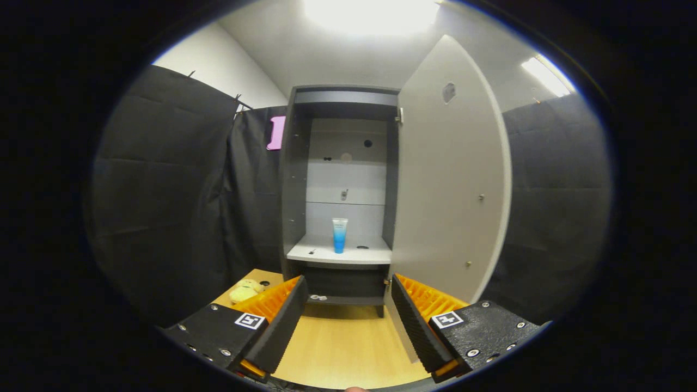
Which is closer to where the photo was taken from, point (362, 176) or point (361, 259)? Point (361, 259)
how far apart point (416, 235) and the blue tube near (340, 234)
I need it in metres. 0.256 metres
